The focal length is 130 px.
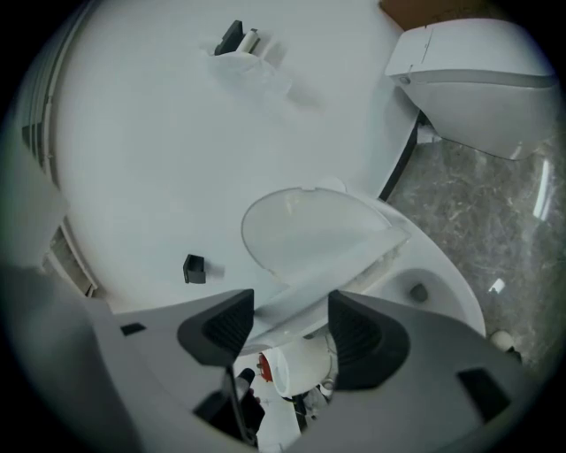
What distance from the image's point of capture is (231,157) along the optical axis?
0.516 metres

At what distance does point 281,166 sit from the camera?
1.901ft

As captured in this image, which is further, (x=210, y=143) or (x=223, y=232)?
(x=223, y=232)

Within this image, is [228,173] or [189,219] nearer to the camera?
[228,173]

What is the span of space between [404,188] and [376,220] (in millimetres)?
656

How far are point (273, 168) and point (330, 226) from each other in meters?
0.392

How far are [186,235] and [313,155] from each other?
80.7cm

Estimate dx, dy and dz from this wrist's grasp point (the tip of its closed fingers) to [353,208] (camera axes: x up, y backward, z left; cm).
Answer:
(9.7, -20.6, -17.5)

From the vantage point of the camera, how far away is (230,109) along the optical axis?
408 millimetres

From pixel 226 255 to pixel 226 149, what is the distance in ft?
1.957

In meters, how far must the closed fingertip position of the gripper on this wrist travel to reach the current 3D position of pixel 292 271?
0.335

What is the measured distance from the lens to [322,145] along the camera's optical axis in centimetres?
55.6

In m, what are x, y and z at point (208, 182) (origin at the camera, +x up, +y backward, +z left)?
(0.199, -0.550, 0.359)

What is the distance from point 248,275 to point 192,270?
380mm

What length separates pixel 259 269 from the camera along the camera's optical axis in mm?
900

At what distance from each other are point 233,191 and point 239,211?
4.15 inches

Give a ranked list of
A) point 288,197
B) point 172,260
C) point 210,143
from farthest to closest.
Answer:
1. point 172,260
2. point 210,143
3. point 288,197

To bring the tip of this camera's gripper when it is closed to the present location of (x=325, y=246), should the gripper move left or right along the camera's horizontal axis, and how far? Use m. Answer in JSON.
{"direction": "right", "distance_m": 0.120}

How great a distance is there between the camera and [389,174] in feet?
2.277

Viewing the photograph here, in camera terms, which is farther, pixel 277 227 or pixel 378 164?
pixel 378 164

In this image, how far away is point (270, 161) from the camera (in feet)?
1.829

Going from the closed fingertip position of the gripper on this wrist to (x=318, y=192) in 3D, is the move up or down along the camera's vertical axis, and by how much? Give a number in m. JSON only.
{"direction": "up", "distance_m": 0.130}

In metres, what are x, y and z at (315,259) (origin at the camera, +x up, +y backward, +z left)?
(-0.106, -0.403, -0.090)

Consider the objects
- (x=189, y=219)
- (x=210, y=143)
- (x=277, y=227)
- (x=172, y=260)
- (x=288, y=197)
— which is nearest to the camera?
(x=288, y=197)

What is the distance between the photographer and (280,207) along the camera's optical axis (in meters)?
0.325

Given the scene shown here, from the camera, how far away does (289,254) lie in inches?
15.60

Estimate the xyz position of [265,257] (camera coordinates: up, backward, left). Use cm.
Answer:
(-10.0, -40.5, 6.3)
